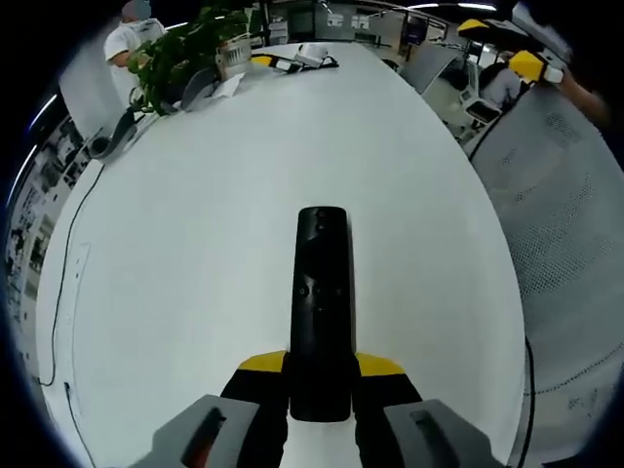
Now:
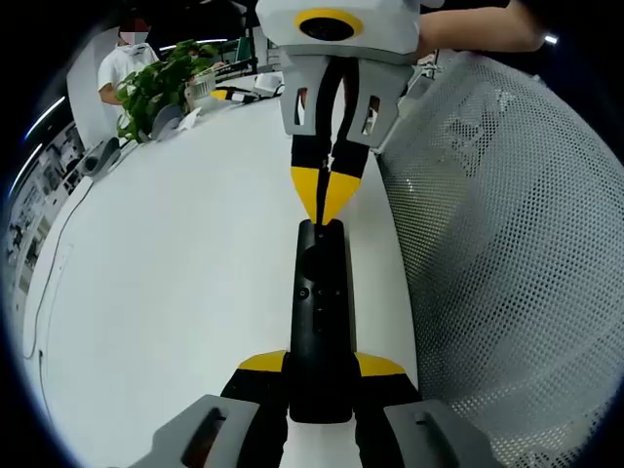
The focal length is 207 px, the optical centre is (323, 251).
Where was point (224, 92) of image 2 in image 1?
[268, 58]
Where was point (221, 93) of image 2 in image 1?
[265, 59]
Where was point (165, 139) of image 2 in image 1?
[195, 110]
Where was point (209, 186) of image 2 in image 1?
[313, 163]
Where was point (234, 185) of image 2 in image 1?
[350, 165]
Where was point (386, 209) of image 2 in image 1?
[491, 207]
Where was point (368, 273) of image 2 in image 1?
[495, 265]
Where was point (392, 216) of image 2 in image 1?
[496, 214]
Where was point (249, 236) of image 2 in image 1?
[401, 229]
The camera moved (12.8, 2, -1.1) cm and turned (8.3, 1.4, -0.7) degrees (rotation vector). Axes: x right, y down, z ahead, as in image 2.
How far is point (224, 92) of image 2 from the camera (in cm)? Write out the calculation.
Match in image 1: (268, 58)
Lens distortion: too large to triangulate
Estimated depth ~ 36.8 cm
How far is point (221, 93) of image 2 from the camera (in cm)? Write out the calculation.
Match in image 1: (265, 59)
Lens distortion: too large to triangulate
Estimated depth ~ 36.7 cm
